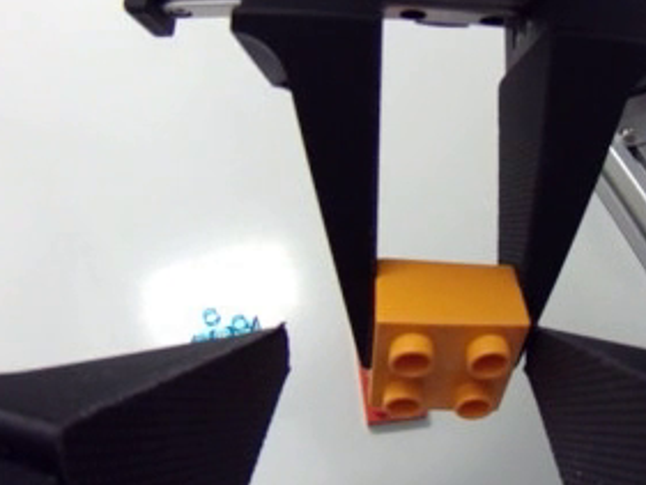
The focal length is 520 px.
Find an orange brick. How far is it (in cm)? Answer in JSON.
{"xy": [451, 306], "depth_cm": 10.3}
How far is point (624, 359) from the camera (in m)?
0.078
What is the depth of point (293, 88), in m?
0.099
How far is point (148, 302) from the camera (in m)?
0.276
